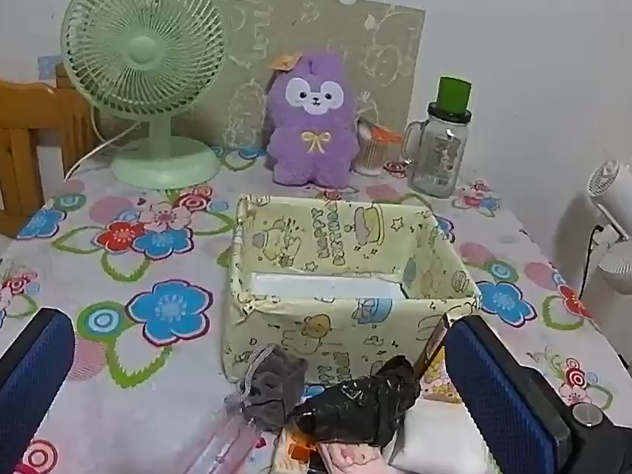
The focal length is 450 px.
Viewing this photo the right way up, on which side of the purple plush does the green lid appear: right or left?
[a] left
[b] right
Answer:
b
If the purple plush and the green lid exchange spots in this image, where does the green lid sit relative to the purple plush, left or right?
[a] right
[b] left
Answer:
b
